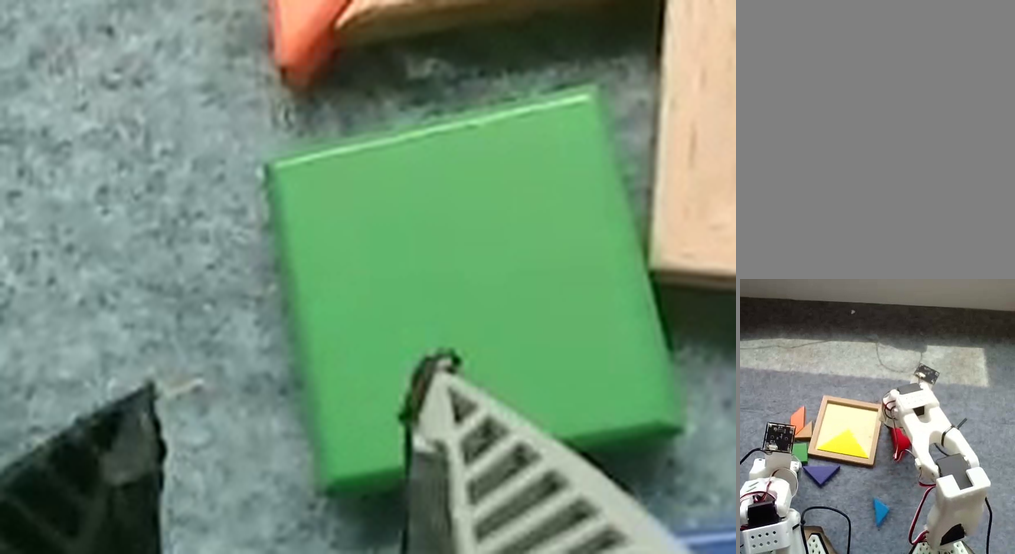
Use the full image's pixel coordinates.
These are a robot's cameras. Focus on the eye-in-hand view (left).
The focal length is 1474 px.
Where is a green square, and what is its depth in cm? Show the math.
Position in the image: (472, 283)
Endpoints: (291, 338), (642, 258)
Size in the image = √((642 − 291)² + (338 − 258)²) = 360 px
Real size ≈ 3.5 cm
Distance from the camera = focal length × real size / size in the image = 1474 × 3.5 / 360 = 14.3 cm
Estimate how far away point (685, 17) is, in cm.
14.6
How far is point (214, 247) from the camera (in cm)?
16.2
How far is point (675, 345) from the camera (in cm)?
14.9
